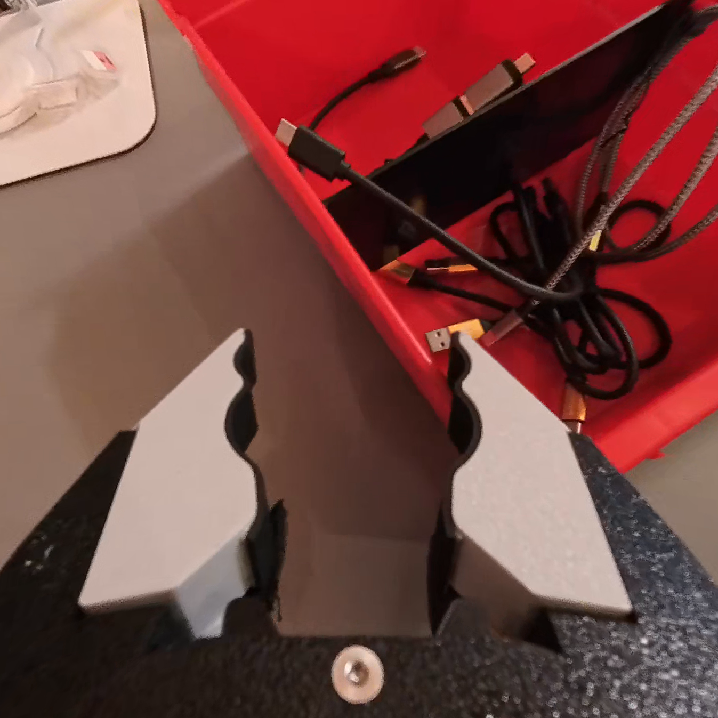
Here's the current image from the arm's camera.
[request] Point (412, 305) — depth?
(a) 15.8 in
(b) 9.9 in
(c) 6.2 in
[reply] (b) 9.9 in
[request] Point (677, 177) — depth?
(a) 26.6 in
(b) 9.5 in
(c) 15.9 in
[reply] (b) 9.5 in
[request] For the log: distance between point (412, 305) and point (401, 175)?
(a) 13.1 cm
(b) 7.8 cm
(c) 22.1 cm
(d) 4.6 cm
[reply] (b) 7.8 cm
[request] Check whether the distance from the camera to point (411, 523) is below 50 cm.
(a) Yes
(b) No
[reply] (a) Yes
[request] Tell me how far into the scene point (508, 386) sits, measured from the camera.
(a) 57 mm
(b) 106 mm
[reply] (b) 106 mm
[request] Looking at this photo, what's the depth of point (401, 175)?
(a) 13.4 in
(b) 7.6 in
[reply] (b) 7.6 in
